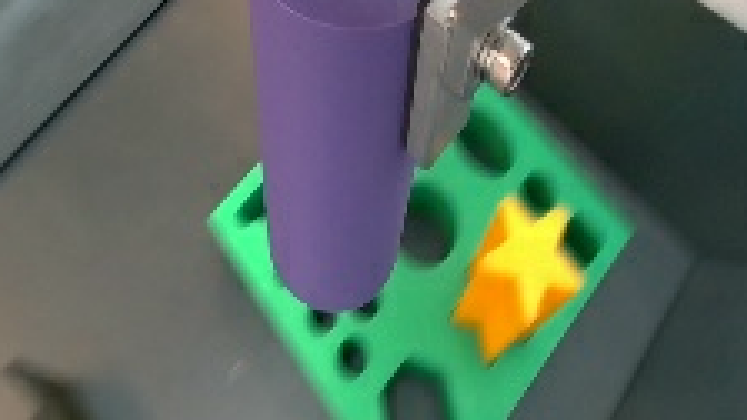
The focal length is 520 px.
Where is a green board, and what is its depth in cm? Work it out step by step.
Location: (385, 365)
Edges: (304, 375), (592, 188)
Size in pixels = sqrt((592 - 304)^2 + (375 - 188)^2) = 343 px
Real size ≈ 24.3 cm
Distance from the camera = focal length * real size / size in pixels = 520 * 24.3 / 343 = 36.8 cm
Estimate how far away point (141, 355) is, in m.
0.43
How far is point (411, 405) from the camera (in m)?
0.40
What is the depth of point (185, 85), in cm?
50.8
